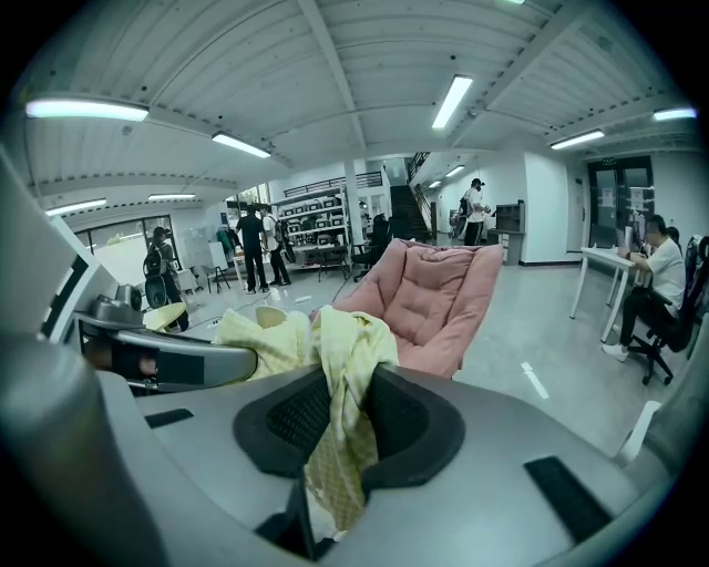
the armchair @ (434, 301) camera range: 29.2 inches
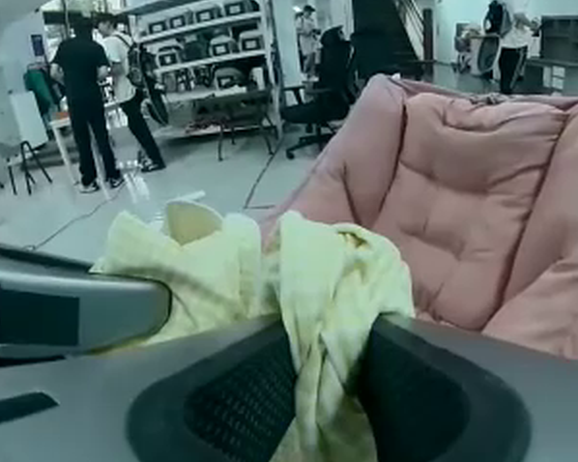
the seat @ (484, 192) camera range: 20.7 inches
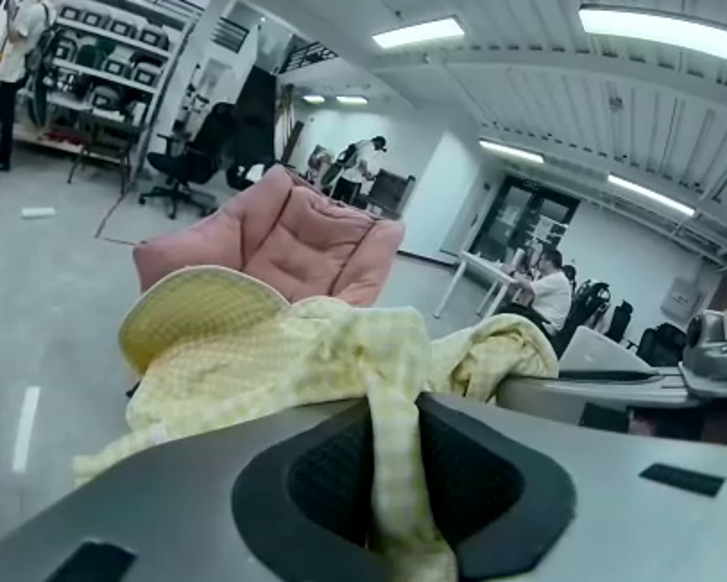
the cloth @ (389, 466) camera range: 3.6 inches
